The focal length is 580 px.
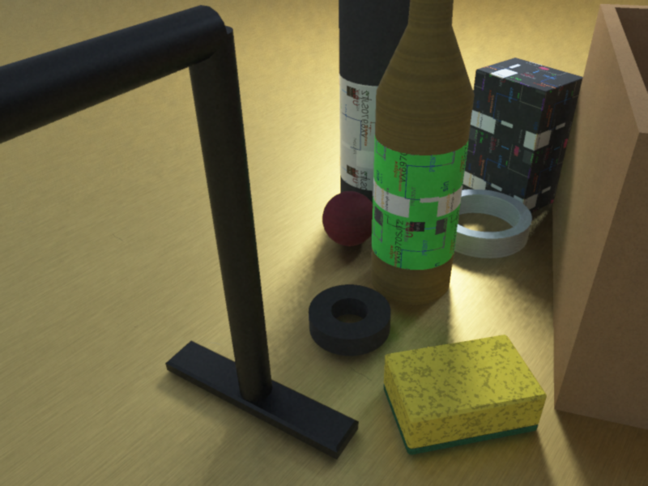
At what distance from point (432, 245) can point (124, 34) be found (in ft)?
1.045

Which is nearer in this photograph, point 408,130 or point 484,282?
point 408,130

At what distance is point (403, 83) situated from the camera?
42.4cm

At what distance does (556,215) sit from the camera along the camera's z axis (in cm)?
60.7

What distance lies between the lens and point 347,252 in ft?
1.960

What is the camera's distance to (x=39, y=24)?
1.418m

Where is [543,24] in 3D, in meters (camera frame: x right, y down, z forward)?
(0.498, -0.494, 1.307)

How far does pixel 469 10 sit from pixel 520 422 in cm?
127.1

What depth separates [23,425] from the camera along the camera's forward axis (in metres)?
0.426

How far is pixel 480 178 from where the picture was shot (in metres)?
0.668

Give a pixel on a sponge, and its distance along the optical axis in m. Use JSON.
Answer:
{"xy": [462, 394], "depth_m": 0.393}

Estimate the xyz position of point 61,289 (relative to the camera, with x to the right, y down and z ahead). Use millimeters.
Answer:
(-253, 45, 558)

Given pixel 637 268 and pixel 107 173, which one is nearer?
pixel 637 268

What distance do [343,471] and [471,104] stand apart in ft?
0.930

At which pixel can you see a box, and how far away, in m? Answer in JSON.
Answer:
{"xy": [520, 130], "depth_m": 0.598}

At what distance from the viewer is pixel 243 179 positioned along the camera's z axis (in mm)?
325

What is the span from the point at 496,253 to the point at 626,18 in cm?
24.5

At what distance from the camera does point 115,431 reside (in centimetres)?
42.0

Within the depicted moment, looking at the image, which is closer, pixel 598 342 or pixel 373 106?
pixel 598 342
